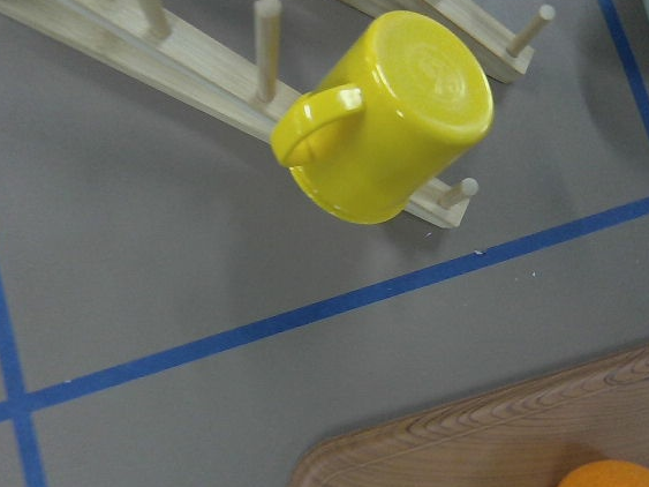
Could you figure out which of the spot at (601,231) and the spot at (180,472) is farther away?

spot at (601,231)

how far away is the spot at (67,220) from the camera in this shot
Measure in m. No need to be exact.

0.29

Compute the norm of the vector from the spot at (36,193) to the spot at (406,187). Measure in m. No need to be exact.

0.20

Farther one, the spot at (257,479) or the spot at (406,187)?

spot at (257,479)

Tell me how far into the scene the spot at (36,193) sits, measured from the camera. Measure in m. No need to be exact.

0.29

Tell me the distance between the spot at (228,252) and the spot at (180,472). Measure in m. No need to be exact.

0.12

Report the depth value at the spot at (228,252). Measure in m. No need to be exact.

0.30

